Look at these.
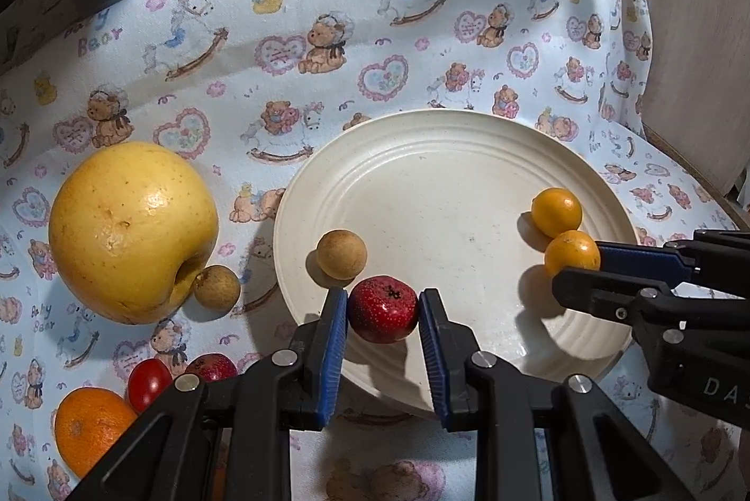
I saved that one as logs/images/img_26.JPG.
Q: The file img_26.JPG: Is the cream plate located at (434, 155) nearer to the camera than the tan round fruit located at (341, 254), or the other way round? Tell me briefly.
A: The tan round fruit is the nearer one.
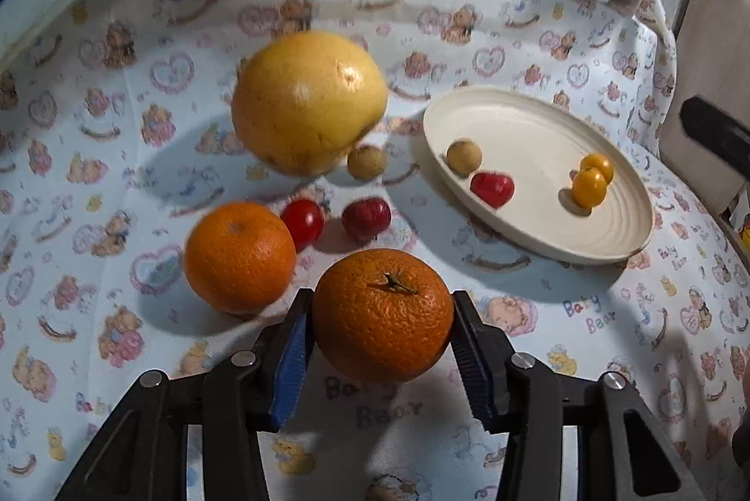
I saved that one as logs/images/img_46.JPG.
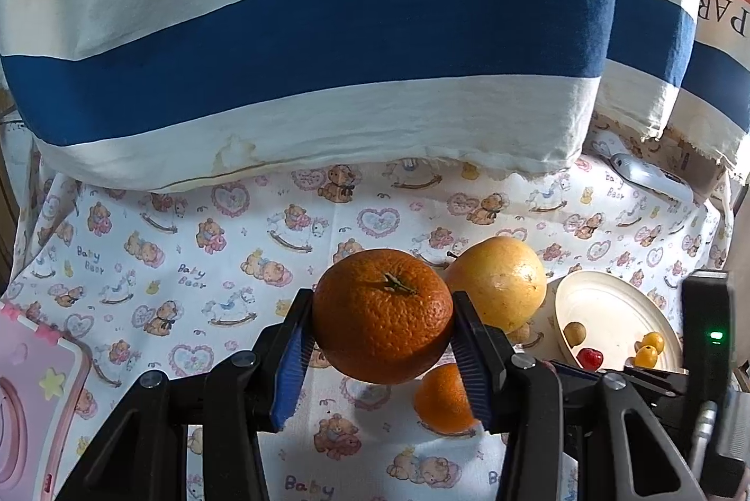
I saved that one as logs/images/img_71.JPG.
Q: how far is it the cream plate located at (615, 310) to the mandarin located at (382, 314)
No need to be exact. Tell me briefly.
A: I'd say 0.36 m.
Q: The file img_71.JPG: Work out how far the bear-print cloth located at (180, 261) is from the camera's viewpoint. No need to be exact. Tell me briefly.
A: Maybe 0.27 m.
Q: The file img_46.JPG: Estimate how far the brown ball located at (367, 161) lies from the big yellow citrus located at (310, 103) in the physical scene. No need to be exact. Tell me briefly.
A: It comes to 0.06 m.
